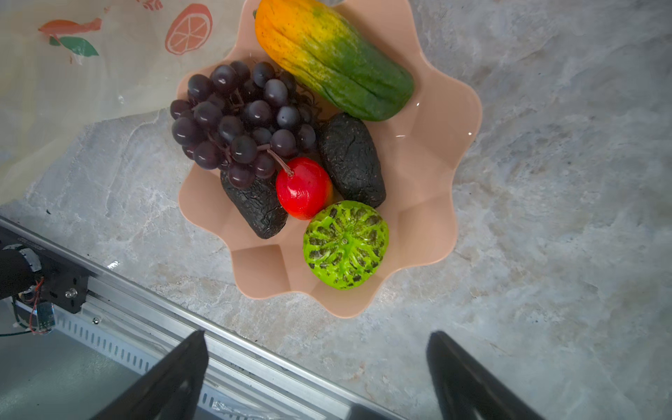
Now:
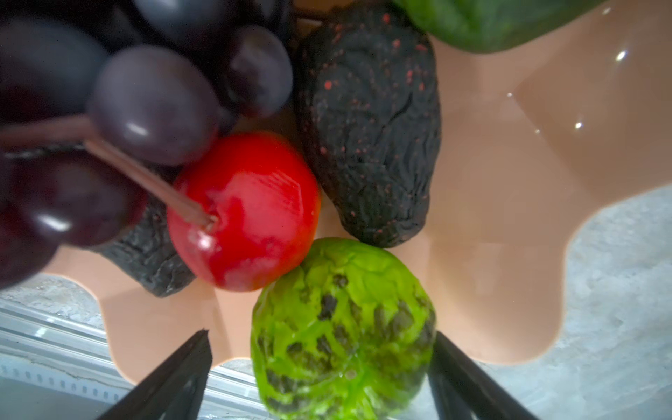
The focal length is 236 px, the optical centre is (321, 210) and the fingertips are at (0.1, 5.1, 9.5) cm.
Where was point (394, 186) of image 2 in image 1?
[358, 170]
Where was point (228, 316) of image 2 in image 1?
[288, 263]
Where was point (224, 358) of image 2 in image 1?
[285, 285]
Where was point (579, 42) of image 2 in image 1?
[421, 112]
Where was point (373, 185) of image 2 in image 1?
[348, 170]
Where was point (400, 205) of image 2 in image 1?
[363, 179]
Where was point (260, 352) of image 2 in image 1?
[306, 234]
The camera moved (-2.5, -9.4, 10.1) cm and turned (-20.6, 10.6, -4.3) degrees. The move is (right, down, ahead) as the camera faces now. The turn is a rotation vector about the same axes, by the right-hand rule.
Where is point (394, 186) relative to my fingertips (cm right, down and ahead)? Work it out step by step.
Same point in image 1: (358, 170)
Lens distortion: small
With the camera's turn undone = (358, 170) rotated by (20.6, -10.6, 4.3) degrees = (322, 75)
Parallax in y = 75 - 186 = -111 px
Pixels from centre = 75 - 210 = -135 px
Depth = (focal length × move down - pixels from centre × move ahead) / parallax = (236 × (-9.4) - (-135) × 10.1) / (-111) = (-2218.4 - (-1363.5)) / (-111) = -854.9 / (-111) = 7.7 cm
Right of the camera = (x - centre x) × depth / focal length = (394 - 321) × 7.7 / 236 = 2.4 cm
Down from the camera = (y - centre y) × depth / focal length = (186 - 210) × 7.7 / 236 = -0.8 cm
Offset = (right, down, depth) - fingertips = (2.4, -0.8, 7.7) - (0.1, 5.1, 9.5) = (2.3, -5.9, -1.8) cm
If I closed now, would that point be between the fingertips? no
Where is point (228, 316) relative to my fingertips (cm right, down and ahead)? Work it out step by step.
Same point in image 1: (288, 263)
Lens distortion: small
With the camera's turn undone = (288, 263) rotated by (20.6, -10.6, 4.3) degrees = (241, 173)
Parallax in y = 173 - 316 = -143 px
Pixels from centre = 173 - 210 = -37 px
Depth = (focal length × move down - pixels from centre × move ahead) / parallax = (236 × (-9.4) - (-37) × 10.1) / (-143) = (-2218.4 - (-373.7)) / (-143) = -1844.7 / (-143) = 12.9 cm
Right of the camera ≈ -5.1 cm
Down from the camera ≈ 5.5 cm
Offset = (right, down, depth) - fingertips = (-5.1, 5.5, 12.9) - (0.1, 5.1, 9.5) = (-5.2, 0.4, 3.4) cm
If I closed now, would that point be between the fingertips? no
